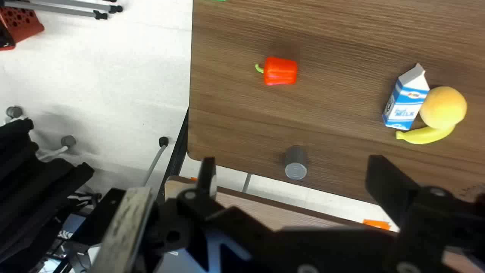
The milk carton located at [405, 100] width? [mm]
48
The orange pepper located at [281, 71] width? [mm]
47
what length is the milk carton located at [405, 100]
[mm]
105
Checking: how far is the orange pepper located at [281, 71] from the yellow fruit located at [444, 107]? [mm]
254
